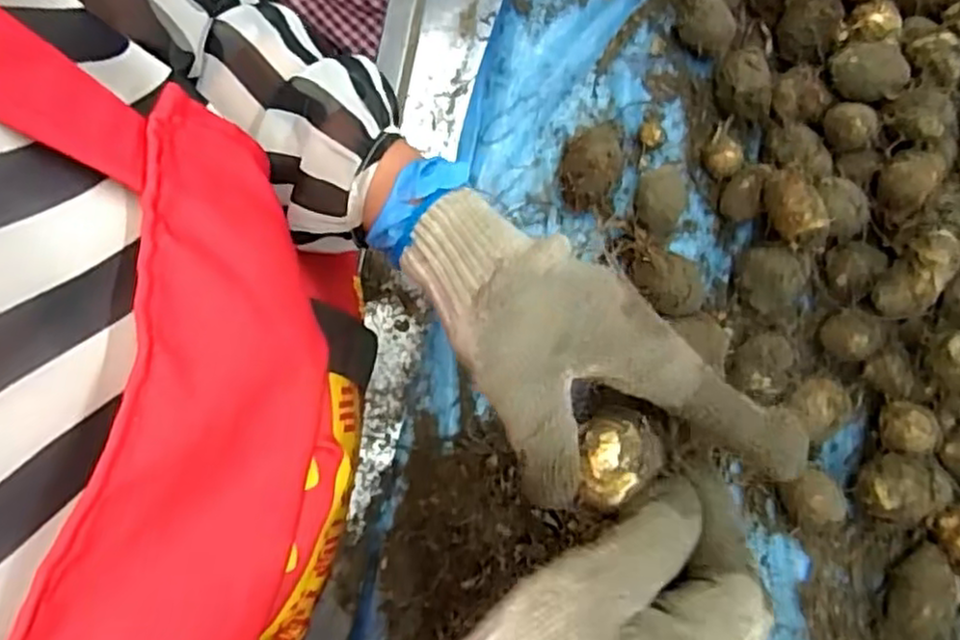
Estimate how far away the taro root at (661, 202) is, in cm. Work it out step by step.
Endpoints: (661, 164), (661, 242)
Real size ≈ 5.4 cm
Size in pixels = 242 - 164 = 78 px
Focal length ≈ 700 px
Distance = focal length * real size / size in pixels = 700 * 5.4 / 78 = 48.5 cm
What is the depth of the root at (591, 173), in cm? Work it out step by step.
Endpoints: (597, 122), (597, 214)
Real size ≈ 6.3 cm
Size in pixels = 214 - 122 = 92 px
Distance = focal length * real size / size in pixels = 700 * 6.3 / 92 = 47.9 cm
